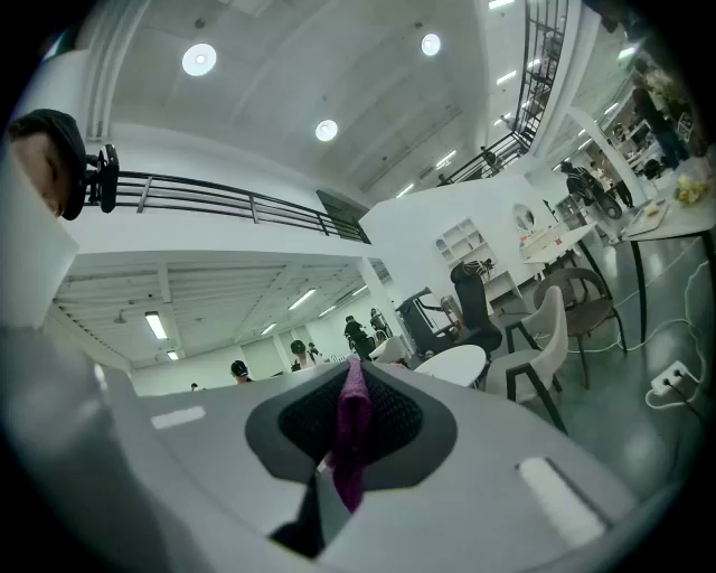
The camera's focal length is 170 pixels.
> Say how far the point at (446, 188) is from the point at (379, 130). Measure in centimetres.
334.5
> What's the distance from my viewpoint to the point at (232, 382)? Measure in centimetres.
480.1
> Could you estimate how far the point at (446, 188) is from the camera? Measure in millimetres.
3493
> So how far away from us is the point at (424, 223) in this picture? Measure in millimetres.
3853
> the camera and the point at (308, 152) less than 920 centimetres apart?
yes
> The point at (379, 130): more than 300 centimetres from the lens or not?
yes
